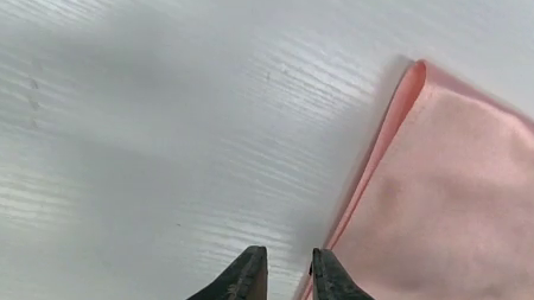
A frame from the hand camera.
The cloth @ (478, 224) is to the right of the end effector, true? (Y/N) Y
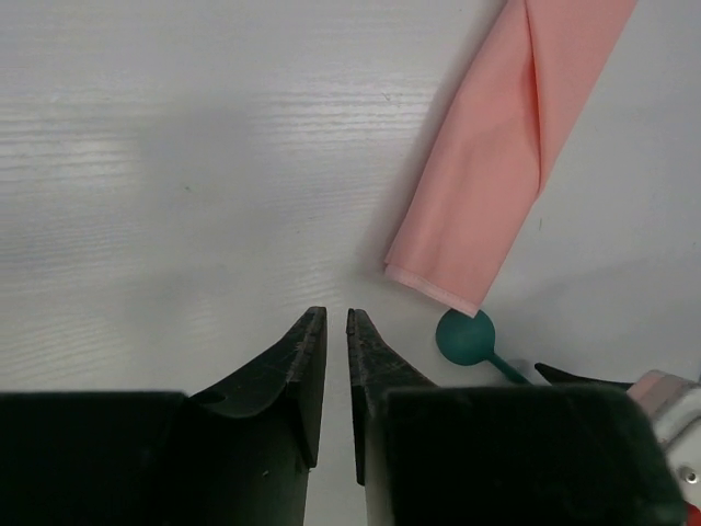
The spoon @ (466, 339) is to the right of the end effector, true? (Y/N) Y
